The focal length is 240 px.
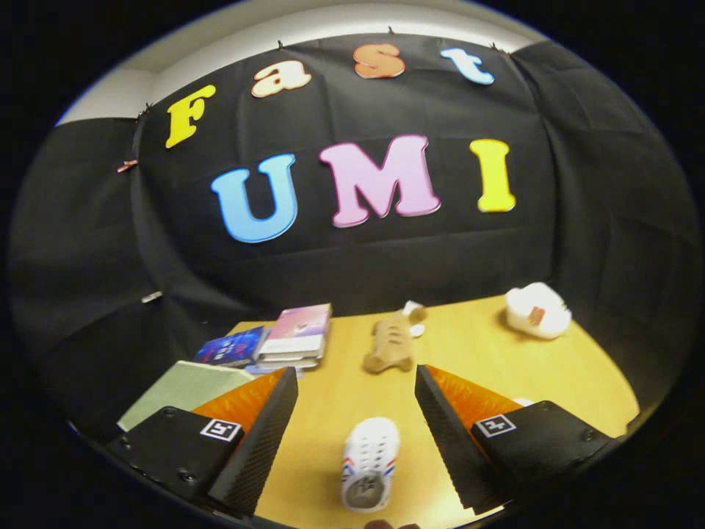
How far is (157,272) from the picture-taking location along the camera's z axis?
0.86m

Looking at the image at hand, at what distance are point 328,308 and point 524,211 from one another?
81.8cm

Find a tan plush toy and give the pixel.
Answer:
(390, 346)

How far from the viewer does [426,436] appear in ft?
0.97

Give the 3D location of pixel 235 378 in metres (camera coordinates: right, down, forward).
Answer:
(-0.206, 0.223, 0.340)

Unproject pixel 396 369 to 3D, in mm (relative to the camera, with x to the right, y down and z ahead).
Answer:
(103, 281, 506)

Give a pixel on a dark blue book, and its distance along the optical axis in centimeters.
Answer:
(231, 346), 60.8 centimeters

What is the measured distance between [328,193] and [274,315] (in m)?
0.58

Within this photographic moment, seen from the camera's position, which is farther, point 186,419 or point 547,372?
point 547,372

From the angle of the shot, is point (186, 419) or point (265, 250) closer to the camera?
point (186, 419)

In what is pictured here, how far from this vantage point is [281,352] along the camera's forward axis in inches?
20.02

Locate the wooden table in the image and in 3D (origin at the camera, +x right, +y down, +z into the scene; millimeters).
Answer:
(544, 375), at (404, 263, 330)

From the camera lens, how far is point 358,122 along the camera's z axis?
679 mm

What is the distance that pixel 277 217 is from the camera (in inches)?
31.23

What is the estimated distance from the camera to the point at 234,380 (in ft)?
1.11

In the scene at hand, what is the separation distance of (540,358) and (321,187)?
2.757 feet

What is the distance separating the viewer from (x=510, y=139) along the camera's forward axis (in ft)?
2.11

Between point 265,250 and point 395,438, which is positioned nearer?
point 395,438

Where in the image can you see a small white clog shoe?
[369,461]

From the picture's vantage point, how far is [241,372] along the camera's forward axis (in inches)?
13.75

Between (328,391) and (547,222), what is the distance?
102.2 centimetres
